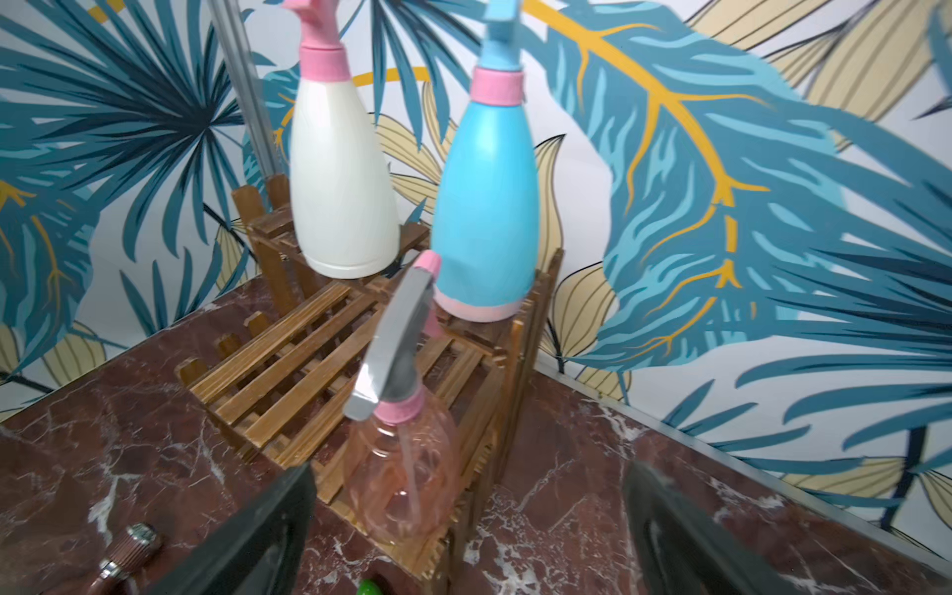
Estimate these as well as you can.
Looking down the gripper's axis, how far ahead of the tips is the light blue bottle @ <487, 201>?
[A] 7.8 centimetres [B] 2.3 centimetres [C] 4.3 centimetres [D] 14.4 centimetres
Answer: D
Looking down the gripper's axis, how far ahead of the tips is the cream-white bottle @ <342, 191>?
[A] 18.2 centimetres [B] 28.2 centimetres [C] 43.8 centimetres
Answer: A
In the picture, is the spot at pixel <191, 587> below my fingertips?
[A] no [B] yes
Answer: B
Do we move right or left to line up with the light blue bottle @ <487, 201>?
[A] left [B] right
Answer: B
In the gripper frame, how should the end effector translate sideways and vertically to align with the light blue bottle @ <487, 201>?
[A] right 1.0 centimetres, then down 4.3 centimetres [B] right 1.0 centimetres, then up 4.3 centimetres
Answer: B
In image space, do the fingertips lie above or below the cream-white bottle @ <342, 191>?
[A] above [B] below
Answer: B
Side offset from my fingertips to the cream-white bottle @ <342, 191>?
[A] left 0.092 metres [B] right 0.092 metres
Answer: A
